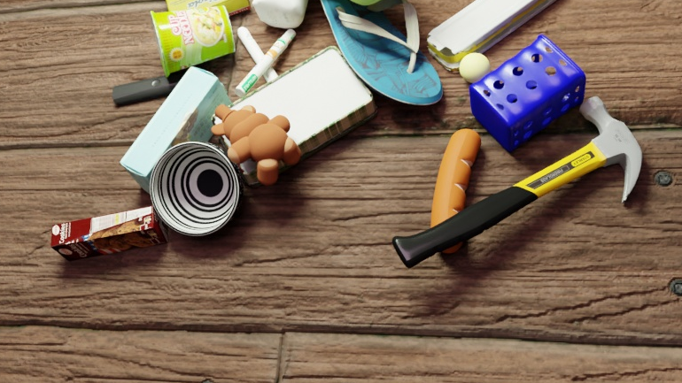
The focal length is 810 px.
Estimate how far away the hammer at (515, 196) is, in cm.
95.0
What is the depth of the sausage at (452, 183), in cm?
99.3
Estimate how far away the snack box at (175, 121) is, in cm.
111.3
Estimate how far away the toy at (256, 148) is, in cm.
103.9
